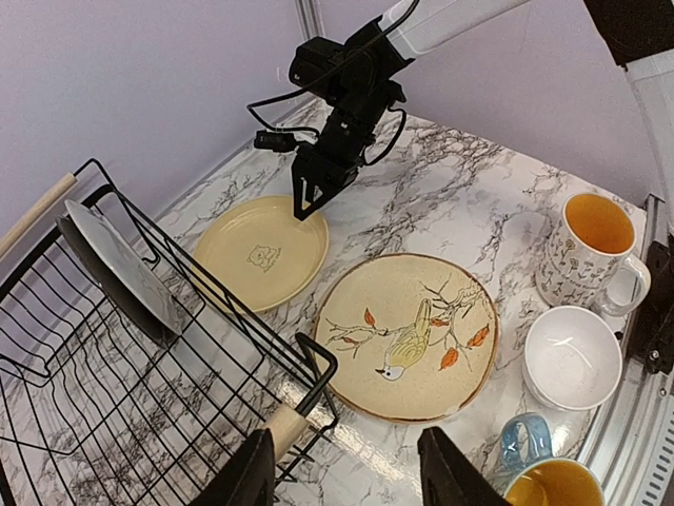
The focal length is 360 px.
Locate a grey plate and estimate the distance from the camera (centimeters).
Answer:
(117, 269), 28.2 centimeters

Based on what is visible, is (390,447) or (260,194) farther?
(260,194)

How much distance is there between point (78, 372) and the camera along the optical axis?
1.369 ft

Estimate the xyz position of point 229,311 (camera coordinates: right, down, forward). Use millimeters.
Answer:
(-147, 65, 439)

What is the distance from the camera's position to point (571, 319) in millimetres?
321

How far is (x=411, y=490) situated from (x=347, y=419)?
100 millimetres

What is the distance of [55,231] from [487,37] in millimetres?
711

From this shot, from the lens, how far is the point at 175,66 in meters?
0.503

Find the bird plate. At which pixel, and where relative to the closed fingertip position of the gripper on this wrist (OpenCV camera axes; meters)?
(405, 337), offset (0.066, 0.030, 0.280)

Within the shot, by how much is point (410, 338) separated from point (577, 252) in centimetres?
19.6

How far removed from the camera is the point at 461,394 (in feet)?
1.042

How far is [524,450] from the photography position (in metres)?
0.245

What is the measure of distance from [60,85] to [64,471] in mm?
551

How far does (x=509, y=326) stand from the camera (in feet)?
1.219

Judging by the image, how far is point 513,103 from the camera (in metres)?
0.521

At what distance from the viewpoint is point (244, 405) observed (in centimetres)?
36.6

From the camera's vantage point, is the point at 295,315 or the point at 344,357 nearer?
the point at 344,357

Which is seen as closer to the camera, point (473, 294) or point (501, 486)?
point (501, 486)

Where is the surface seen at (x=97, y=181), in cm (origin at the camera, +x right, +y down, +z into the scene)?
(-40.9, -13.1, 48.5)
